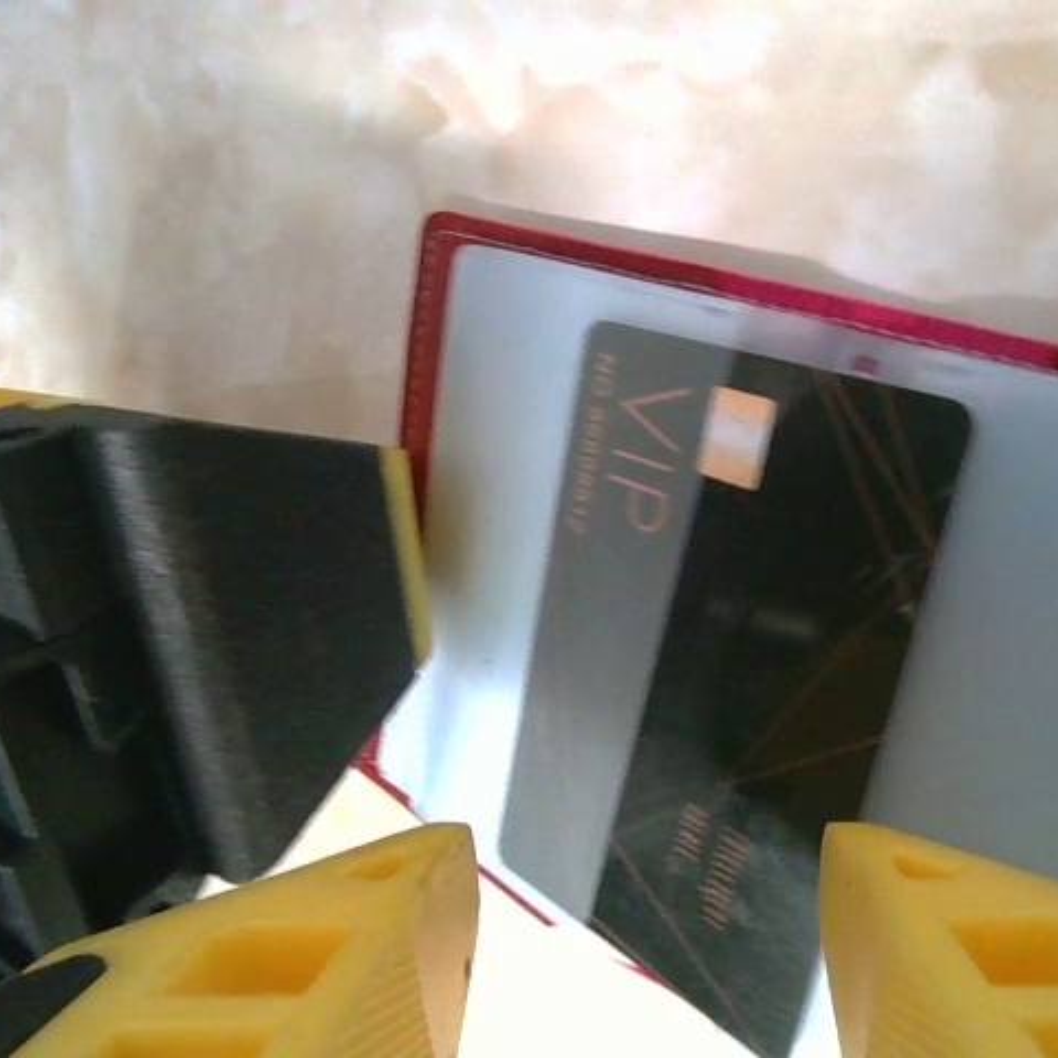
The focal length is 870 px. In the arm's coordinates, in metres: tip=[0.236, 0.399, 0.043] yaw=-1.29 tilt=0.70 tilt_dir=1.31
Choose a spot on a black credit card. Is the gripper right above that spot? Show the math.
Black credit card: at (754, 512)
Spot straight below the gripper: (749, 796)
Error right in the picture ≈ 0.000 m
Error up in the picture ≈ 0.037 m
Picture right, in the arm's axes = (cos(yaw), sin(yaw)) = (cos(-1.29), sin(-1.29)) = (0.277, -0.961)
Picture up, in the arm's axes = (-sin(yaw), cos(yaw)) = (0.961, 0.277)
Move = error right × picture right + error up × picture up = 0.000 × (0.277, -0.961) + 0.037 × (0.961, 0.277) = (0.036, 0.010) m
Goal = tip + move = (0.236, 0.399) + (0.036, 0.010) = (0.272, 0.409) m
Distance to move = √(0.036² + 0.010²) = 0.037 m
Lined up (within 0.02 m)? 0.037 ≥ 0.02, so no
